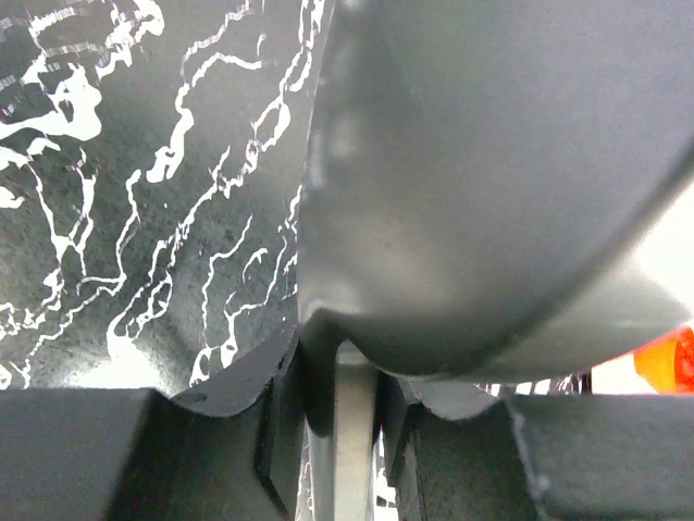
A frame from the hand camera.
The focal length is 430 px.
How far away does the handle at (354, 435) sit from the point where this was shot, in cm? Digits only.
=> 10
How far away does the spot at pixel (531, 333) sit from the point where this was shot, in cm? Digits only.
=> 6
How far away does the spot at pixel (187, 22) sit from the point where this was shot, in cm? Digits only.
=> 28
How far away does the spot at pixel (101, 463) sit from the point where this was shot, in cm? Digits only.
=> 3
